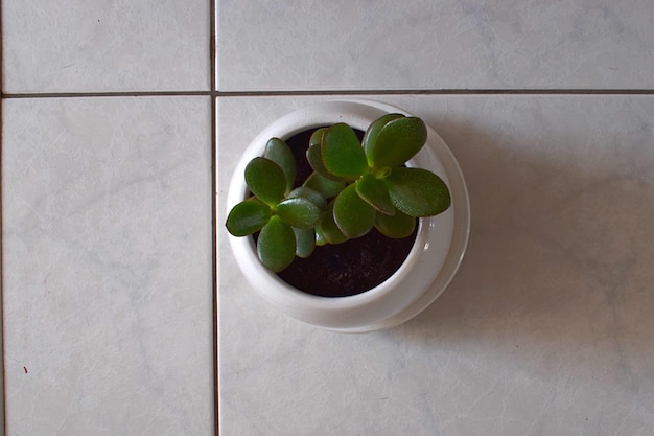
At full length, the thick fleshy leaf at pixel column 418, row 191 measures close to 0.035 meters.
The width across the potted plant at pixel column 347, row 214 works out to 0.125 meters.
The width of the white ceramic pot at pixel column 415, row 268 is 0.125 meters.
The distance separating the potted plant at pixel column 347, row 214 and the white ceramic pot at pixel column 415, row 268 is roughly 0.066 meters.
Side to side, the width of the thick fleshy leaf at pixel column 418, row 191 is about 0.024 meters.
